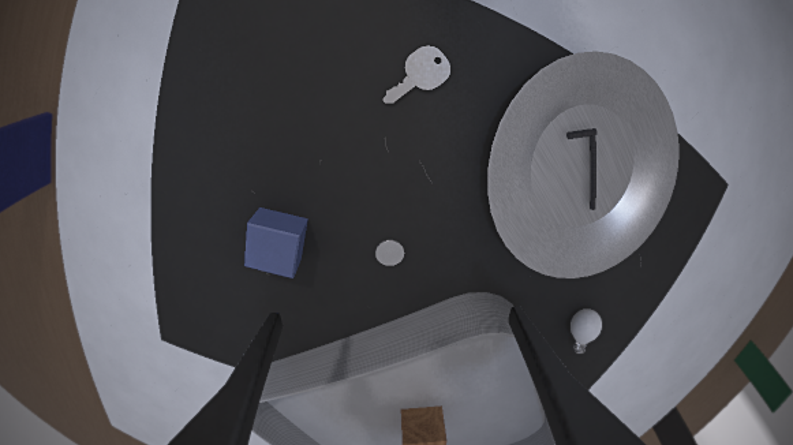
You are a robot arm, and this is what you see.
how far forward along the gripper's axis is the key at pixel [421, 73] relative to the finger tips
about 7.9 cm
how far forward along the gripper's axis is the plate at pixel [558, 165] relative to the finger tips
about 7.6 cm
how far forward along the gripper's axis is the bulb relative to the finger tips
about 5.4 cm
